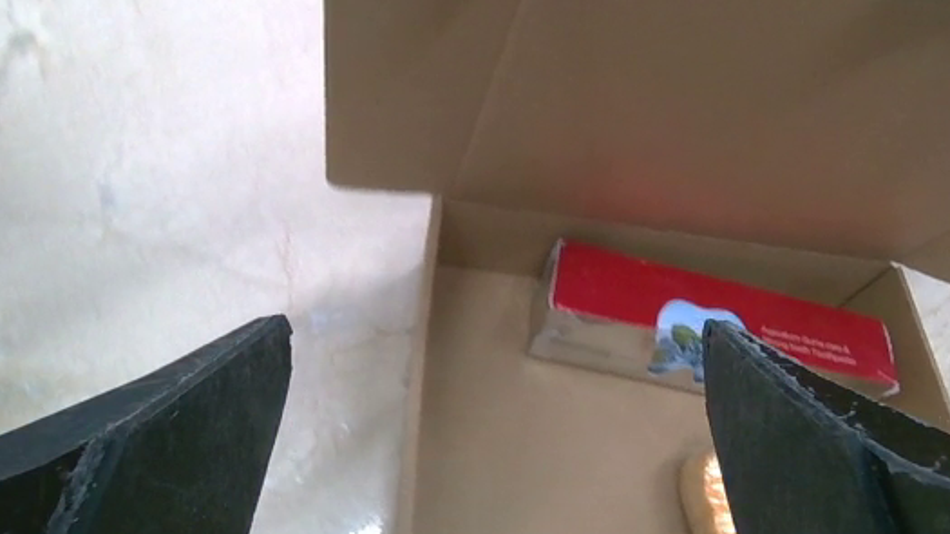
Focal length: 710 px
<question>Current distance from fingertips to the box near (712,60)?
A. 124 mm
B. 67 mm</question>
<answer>A.</answer>
